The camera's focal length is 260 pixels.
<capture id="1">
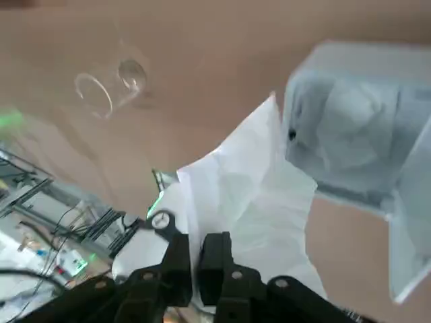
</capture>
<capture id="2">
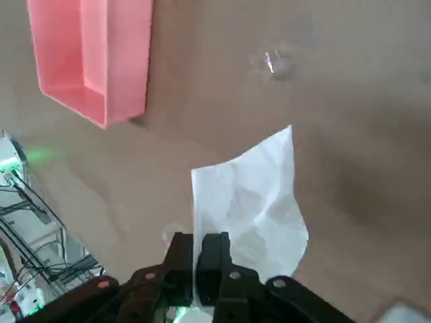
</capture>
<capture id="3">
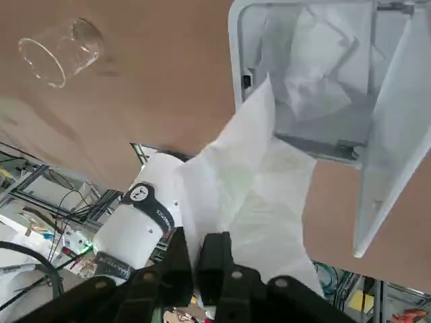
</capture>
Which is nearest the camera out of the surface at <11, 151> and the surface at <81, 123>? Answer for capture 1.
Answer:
The surface at <81, 123>
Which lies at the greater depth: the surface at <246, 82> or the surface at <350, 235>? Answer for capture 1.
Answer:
The surface at <350, 235>
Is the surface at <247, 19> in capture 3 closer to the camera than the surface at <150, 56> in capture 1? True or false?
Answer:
True
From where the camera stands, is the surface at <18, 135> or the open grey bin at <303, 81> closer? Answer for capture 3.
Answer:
The open grey bin at <303, 81>
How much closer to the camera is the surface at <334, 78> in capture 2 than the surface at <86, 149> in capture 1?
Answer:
0.425 m
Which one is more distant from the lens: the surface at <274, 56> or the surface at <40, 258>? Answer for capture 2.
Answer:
The surface at <40, 258>
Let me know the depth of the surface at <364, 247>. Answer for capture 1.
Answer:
0.482 m
